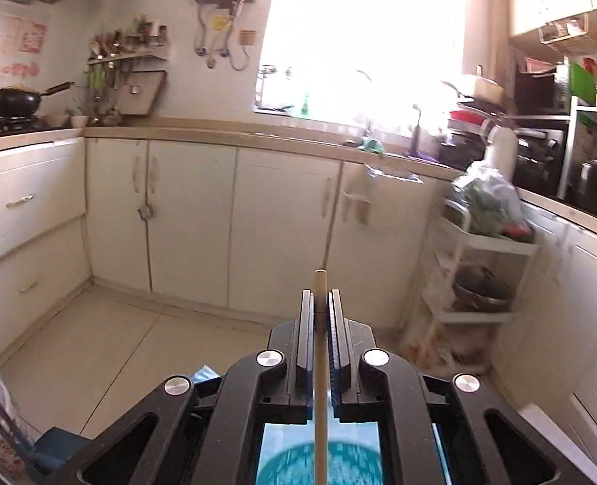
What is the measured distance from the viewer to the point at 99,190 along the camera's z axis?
106.0 cm

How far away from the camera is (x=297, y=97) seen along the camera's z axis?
145.2 cm

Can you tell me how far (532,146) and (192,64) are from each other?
1797mm

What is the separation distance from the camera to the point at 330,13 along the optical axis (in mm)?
1261

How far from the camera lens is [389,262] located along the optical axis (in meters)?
1.099

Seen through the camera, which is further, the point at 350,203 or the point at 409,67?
the point at 409,67

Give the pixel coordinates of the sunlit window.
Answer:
(361,21)

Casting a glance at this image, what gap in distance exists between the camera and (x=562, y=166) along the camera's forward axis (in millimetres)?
819

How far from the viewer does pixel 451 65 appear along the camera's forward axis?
130.4cm

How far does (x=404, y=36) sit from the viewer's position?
4.179 feet

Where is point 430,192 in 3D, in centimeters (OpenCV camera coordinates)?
(48.3, -18.1, 99.9)

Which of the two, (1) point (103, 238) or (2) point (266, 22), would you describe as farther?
(2) point (266, 22)

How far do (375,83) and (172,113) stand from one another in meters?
1.124

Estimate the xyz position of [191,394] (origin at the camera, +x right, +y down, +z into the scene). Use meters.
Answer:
(-0.029, 0.041, 0.068)

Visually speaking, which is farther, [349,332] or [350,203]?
[350,203]

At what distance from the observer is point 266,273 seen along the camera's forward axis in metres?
1.157

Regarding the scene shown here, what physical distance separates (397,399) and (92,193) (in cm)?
138.8

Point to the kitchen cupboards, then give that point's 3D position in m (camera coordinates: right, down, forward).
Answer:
(191, 219), at (-0.414, -0.084, 1.093)

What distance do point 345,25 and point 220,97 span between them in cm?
79.3
